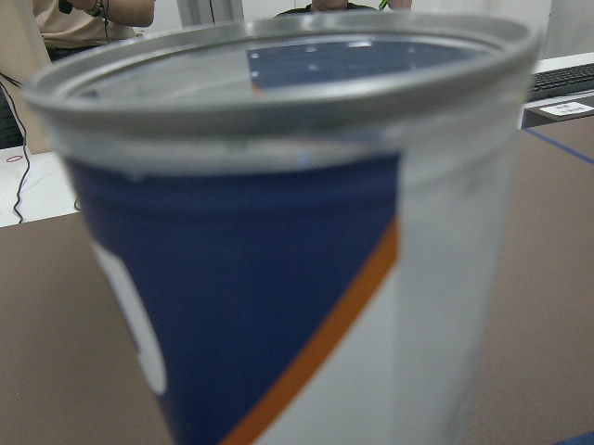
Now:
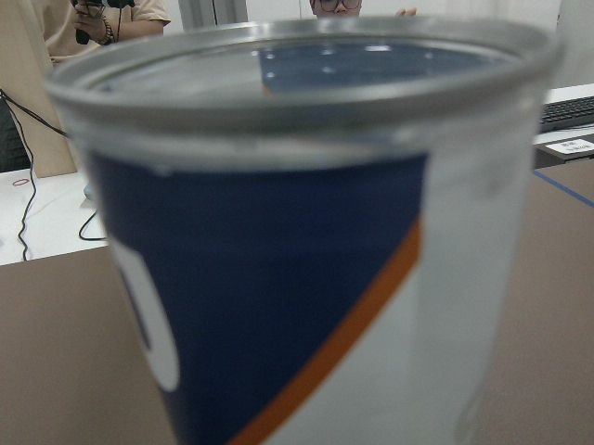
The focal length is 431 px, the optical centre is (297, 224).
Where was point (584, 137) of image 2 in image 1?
[579, 100]
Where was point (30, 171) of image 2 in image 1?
[23, 147]
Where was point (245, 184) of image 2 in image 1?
moved
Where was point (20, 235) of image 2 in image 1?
[16, 208]
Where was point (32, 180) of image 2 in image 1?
[25, 156]
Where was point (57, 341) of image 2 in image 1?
[51, 295]
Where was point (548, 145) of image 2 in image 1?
[541, 108]
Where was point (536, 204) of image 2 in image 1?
[529, 159]
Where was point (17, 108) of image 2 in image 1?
[7, 82]
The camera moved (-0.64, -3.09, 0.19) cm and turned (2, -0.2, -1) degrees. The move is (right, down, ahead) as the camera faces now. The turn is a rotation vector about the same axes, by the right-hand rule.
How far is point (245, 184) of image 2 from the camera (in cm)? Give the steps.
Same point in image 1: it moved, so can't triangulate
Depth ≈ 13.9 cm
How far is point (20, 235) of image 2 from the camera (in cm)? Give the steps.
Same point in image 1: (16, 208)
Lens distortion: small
Corrected for the turn = (16, 208) rotated by (-2, 0.2, 1) degrees = (19, 218)
Disparity in y = 218 − 235 = -17 px
Pixels from centre = 218 − 224 = -6 px
Depth = (focal length × move down − pixels from centre × move ahead) ÷ disparity = (431 × (-3.09) − (-6) × 0.19) ÷ (-17) = (-1331.79 − (-1.14)) ÷ (-17) = -1330.65 ÷ (-17) = 78.3 cm
